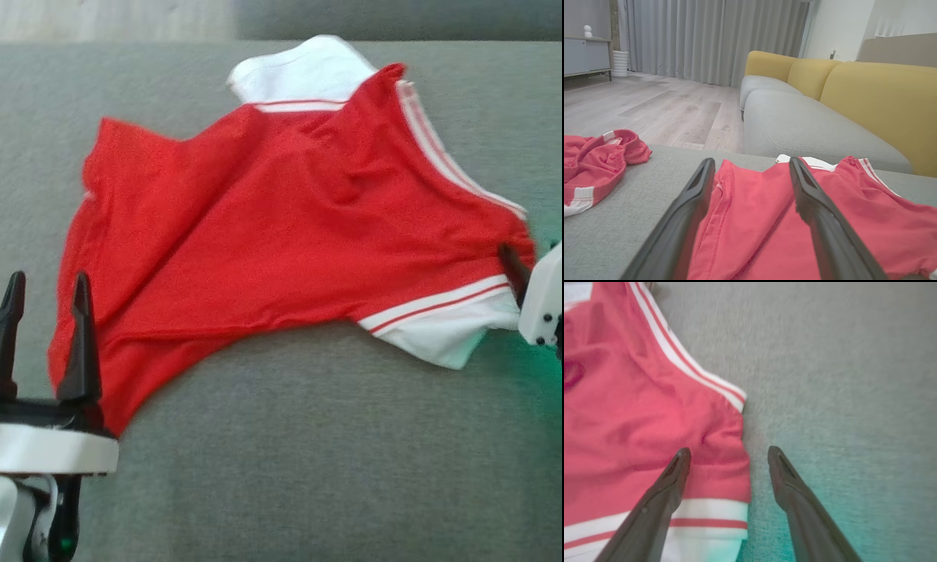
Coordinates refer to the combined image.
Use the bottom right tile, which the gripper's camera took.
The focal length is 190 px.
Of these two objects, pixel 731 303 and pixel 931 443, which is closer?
pixel 931 443

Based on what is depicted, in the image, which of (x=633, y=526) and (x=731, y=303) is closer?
(x=633, y=526)

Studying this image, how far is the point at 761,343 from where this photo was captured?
152mm

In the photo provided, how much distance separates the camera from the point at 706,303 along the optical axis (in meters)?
0.181

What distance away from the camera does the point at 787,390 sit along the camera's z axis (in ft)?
0.434

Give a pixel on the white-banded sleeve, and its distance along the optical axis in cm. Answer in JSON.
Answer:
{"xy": [710, 511], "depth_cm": 9.4}

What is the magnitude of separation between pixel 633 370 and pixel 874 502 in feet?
0.563

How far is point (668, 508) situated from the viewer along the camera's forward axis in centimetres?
6.9

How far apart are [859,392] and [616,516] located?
0.161 m

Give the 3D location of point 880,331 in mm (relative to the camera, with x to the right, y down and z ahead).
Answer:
(92, -65, 151)

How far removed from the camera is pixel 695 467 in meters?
0.101

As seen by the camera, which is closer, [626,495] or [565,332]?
[626,495]

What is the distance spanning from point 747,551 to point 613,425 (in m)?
0.108

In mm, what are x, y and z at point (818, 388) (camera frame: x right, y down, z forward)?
(43, -21, 132)

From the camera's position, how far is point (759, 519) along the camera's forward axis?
0.337ft

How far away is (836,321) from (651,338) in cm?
14.2

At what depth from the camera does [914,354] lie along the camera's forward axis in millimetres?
140

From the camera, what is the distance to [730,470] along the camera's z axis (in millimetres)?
101
